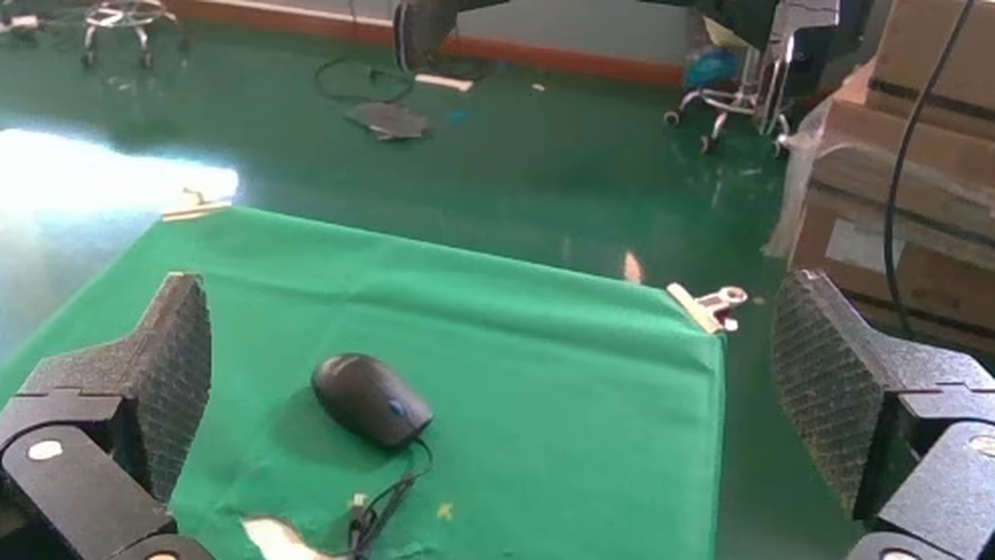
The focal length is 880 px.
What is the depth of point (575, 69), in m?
3.19
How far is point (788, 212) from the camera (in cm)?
203.5
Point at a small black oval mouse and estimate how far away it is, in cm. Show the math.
Location: (371, 397)
Endpoints: (328, 359), (410, 442)
Size in the image = √((410 - 328)² + (442 - 359)²) = 117 px
True size ≈ 9.6 cm
Distance from the camera = focal length · true size / size in the image = 880 · 9.6 / 117 = 72.2 cm
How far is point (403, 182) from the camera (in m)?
2.45
